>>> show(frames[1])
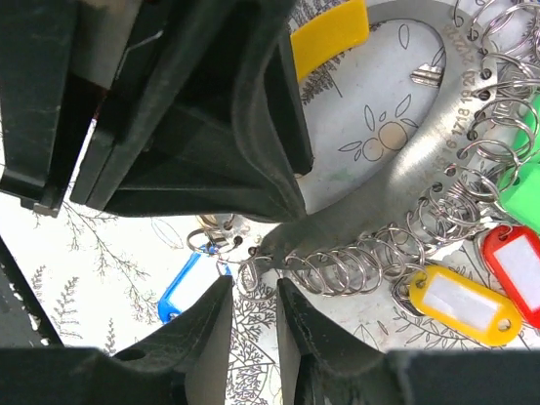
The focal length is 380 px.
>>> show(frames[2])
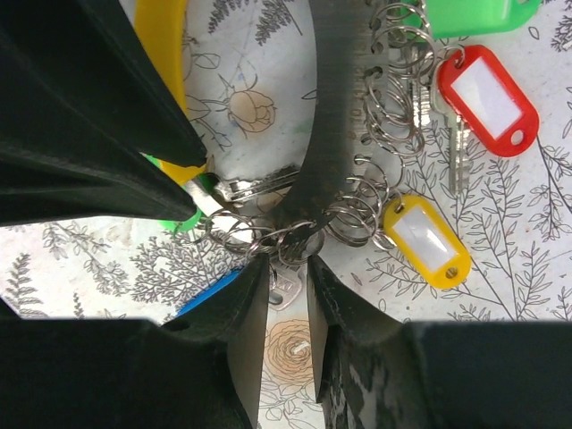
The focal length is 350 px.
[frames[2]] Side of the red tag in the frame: right.
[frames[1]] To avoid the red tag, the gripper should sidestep left.
